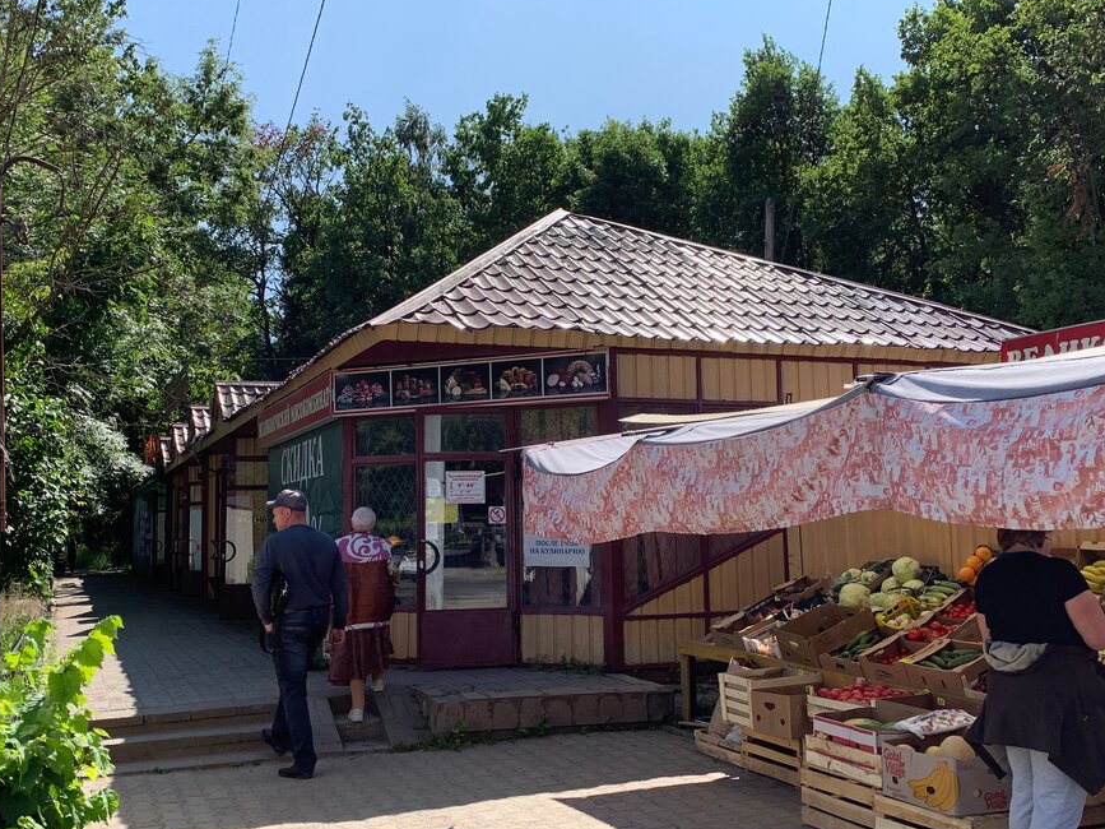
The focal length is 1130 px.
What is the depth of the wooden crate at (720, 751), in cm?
816.8
